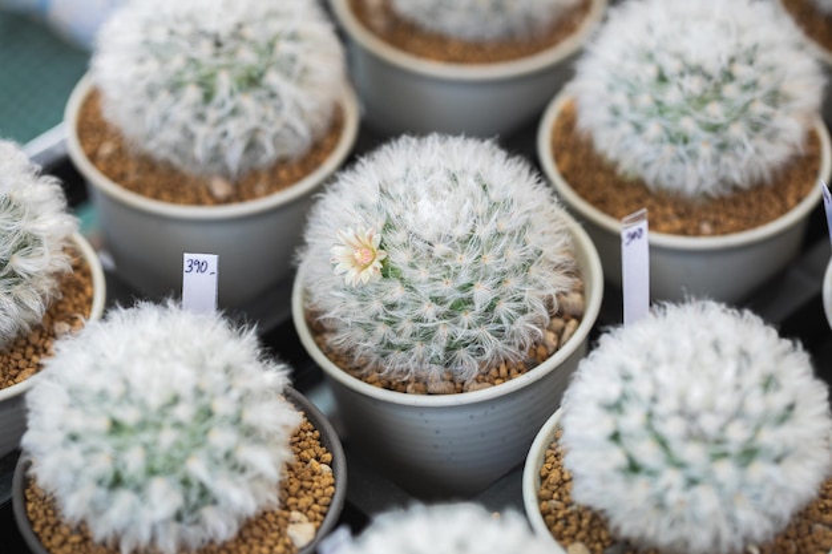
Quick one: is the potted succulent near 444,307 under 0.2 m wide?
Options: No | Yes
Yes

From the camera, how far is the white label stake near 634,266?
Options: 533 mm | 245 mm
533 mm

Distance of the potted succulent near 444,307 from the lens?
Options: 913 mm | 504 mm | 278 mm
504 mm

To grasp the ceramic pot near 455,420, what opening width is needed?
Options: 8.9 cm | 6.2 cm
8.9 cm

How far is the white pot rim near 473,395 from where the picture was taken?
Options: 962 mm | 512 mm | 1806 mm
512 mm

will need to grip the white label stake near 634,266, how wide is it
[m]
0.009 m

